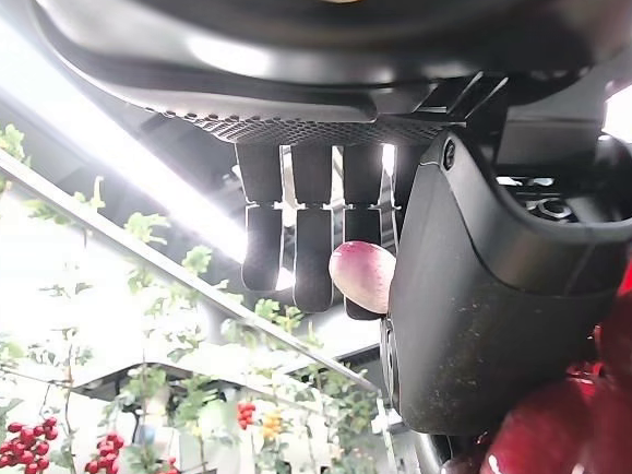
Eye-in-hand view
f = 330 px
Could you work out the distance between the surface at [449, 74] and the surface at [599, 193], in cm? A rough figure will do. 4 centimetres
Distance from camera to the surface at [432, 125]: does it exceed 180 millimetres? no
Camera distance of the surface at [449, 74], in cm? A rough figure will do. 5 centimetres
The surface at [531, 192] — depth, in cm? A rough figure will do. 6 centimetres
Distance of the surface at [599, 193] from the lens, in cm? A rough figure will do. 6 centimetres
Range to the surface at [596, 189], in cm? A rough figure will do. 6 centimetres
